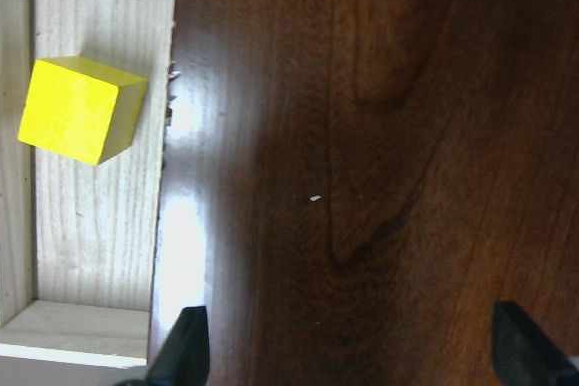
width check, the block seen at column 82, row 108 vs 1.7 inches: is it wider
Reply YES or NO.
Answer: YES
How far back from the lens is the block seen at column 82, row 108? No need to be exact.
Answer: 0.26 metres
